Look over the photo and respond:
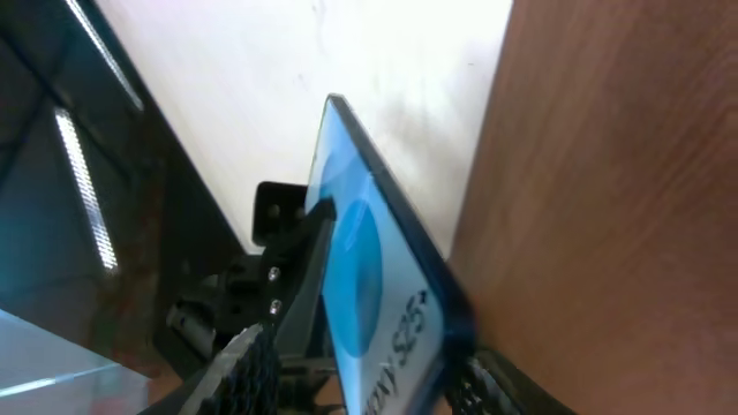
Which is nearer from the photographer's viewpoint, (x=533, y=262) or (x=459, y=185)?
(x=533, y=262)

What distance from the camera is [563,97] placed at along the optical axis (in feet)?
1.133

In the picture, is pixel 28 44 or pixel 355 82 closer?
pixel 355 82

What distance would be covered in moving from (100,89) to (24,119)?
18.68 inches

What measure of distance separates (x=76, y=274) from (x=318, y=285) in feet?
9.872

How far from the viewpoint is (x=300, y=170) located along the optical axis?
19.78 inches

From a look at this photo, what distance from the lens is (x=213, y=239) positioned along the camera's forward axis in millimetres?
1148

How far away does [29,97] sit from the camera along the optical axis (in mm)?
2322

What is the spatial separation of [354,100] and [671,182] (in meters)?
0.308

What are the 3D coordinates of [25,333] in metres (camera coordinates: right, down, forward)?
(-0.683, 0.256, 0.746)

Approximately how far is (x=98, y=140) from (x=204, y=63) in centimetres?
280.9

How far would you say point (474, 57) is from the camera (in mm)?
429

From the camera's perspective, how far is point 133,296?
2721 millimetres

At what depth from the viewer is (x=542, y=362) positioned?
488mm

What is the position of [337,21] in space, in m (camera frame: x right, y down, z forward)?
(-0.028, -0.179, 0.360)

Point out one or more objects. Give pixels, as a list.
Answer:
- phone (371,277)

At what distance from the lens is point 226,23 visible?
33.8cm

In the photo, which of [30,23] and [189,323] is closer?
[189,323]
